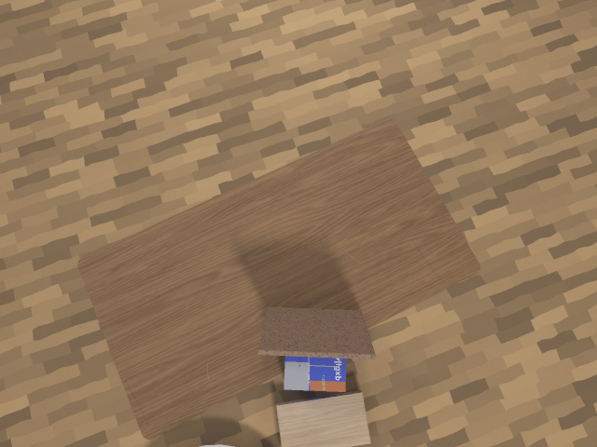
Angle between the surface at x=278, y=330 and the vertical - 25 degrees
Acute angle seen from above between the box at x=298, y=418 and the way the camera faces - 80 degrees
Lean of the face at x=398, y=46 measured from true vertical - 90 degrees
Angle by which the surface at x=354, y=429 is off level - 0 degrees
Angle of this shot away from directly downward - 15 degrees
